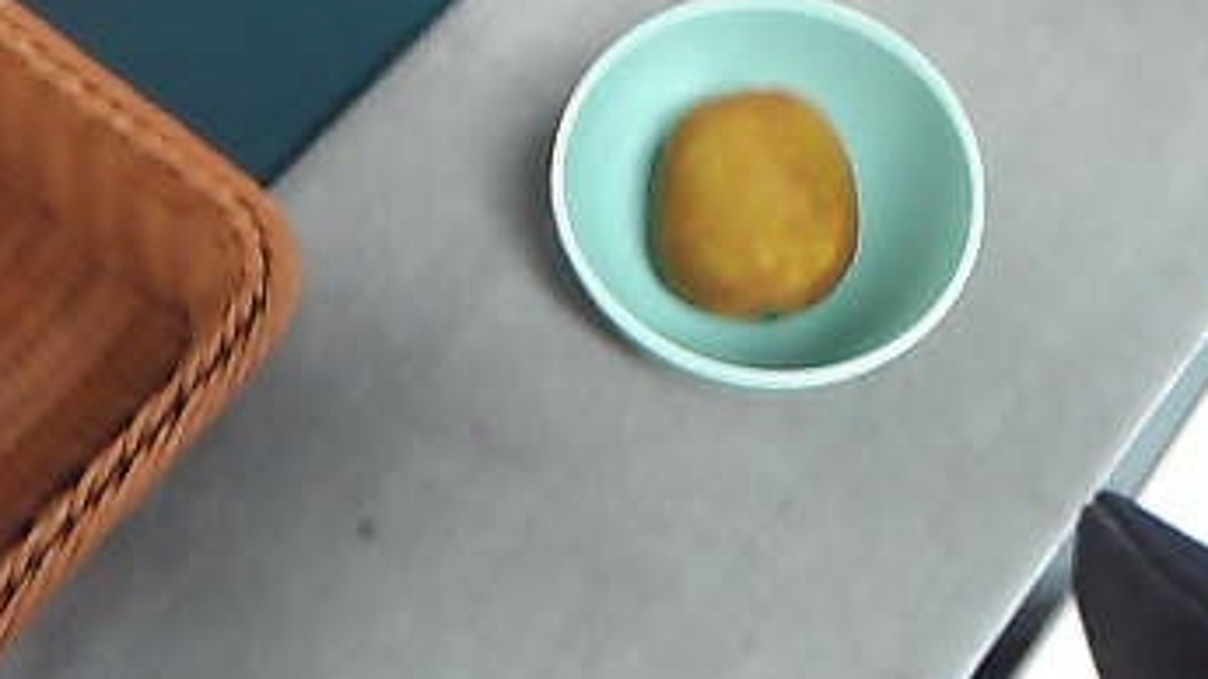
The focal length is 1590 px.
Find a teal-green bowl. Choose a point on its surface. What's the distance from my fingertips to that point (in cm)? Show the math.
Where the fingertips would meet: at (508, 548), depth ~ 12.3 cm
Teal-green bowl: at (761, 40), depth ~ 48.9 cm
Forward = object depth - fingertip depth = 48.9 - 12.3 = 36.6 cm
Right of the fingertips ~ 8.1 cm
Down from the fingertips ~ -6.9 cm
Total distance = sqrt(forward**2 + right**2 + down**2) = sqrt(36.6**2 + 8.1**2 + (-6.9)**2) = 38.1 cm
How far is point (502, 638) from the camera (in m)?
0.449
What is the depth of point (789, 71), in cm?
49.3
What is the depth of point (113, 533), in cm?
46.6
